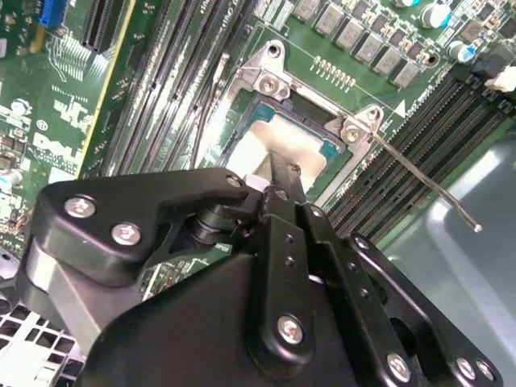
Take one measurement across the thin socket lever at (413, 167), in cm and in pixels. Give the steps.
Physical size ≈ 7.0 cm
Edges: (373, 131), (481, 229)
Size in pixels = √((481 − 373)² + (229 − 131)²) = 146 px
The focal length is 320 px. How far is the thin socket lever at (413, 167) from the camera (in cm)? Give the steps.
Depth = focal length × physical size ÷ size in pixels = 320 × 7.0 ÷ 146 = 15.3 cm
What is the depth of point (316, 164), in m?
0.16
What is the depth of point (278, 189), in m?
0.13
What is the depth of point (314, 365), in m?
0.07
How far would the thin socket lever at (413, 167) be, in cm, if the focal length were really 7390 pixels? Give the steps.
Depth = focal length × physical size ÷ size in pixels = 7390 × 7.0 ÷ 146 = 354.3 cm
